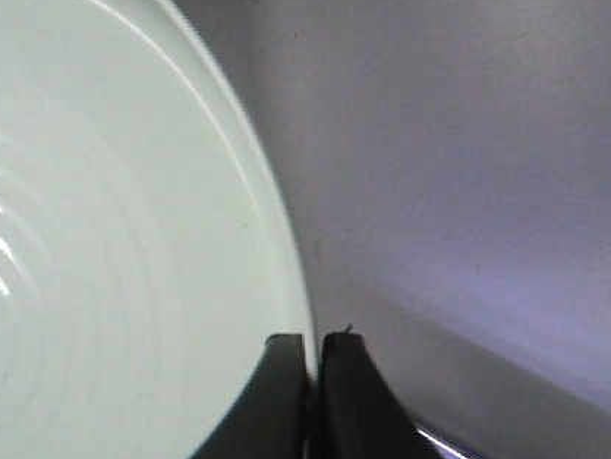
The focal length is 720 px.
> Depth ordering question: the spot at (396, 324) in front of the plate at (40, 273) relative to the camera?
no
